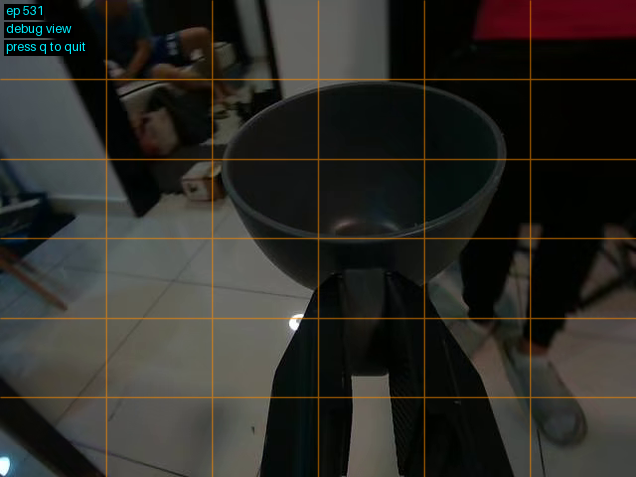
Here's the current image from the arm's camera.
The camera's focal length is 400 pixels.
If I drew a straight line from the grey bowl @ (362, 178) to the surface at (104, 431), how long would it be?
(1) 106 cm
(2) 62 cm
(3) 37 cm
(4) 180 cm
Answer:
1
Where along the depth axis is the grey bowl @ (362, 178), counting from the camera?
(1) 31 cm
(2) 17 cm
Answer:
2
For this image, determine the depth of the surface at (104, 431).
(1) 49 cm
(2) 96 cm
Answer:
2
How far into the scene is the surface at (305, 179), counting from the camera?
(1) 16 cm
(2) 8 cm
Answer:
1
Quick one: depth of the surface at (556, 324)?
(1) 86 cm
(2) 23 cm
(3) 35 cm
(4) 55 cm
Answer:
1
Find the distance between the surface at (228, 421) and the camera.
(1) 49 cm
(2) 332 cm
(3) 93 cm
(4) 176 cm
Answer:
3
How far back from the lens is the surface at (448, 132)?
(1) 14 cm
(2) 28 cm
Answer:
1
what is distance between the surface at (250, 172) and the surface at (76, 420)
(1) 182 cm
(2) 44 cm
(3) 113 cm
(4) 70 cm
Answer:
3
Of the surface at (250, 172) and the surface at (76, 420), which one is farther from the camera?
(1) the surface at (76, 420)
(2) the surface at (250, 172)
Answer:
1
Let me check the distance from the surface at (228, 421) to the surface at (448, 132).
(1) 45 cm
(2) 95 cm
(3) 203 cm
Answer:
2
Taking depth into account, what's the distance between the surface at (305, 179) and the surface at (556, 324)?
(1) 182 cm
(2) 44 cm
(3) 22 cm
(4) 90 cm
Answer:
4
